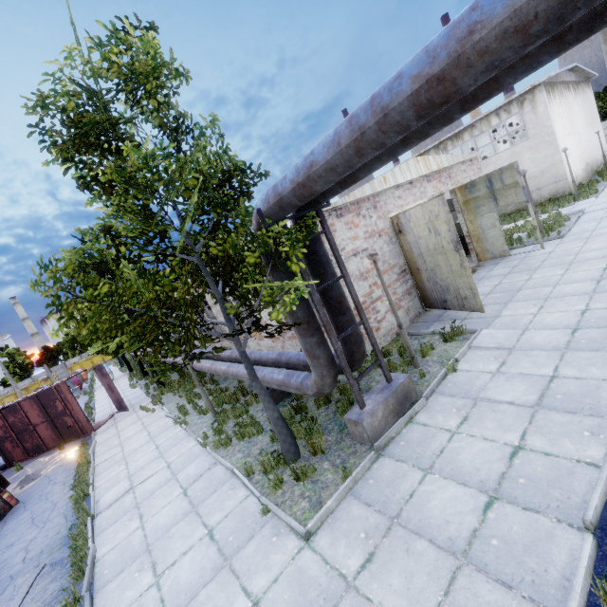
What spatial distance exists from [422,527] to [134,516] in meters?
6.83

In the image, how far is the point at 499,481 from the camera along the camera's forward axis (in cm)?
434

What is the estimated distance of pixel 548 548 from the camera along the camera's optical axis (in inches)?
133

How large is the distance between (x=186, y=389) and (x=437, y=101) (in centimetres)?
1499

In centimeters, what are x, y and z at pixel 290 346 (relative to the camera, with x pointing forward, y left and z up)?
(1422, 60, -202)

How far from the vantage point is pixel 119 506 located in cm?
798

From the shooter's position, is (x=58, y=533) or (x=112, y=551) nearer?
(x=112, y=551)

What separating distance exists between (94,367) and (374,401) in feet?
55.5

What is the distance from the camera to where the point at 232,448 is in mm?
8383

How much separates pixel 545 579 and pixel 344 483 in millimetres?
2826

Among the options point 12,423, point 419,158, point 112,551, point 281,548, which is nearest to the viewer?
point 281,548

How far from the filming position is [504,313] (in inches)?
359

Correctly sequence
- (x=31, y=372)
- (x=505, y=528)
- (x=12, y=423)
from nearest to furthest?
1. (x=505, y=528)
2. (x=12, y=423)
3. (x=31, y=372)

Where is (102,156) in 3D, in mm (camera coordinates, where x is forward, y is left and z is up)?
(5164, 3413, 2493)

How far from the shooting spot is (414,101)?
299cm

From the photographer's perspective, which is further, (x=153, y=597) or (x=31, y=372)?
(x=31, y=372)

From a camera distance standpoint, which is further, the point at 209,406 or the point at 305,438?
the point at 209,406

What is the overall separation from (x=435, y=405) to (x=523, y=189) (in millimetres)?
11044

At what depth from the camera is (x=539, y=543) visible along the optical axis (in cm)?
346

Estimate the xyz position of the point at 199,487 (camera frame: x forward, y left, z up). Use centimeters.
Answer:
(727, 249, -442)

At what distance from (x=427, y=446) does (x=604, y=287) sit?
699cm

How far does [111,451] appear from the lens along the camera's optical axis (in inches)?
475

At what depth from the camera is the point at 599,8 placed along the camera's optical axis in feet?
8.53
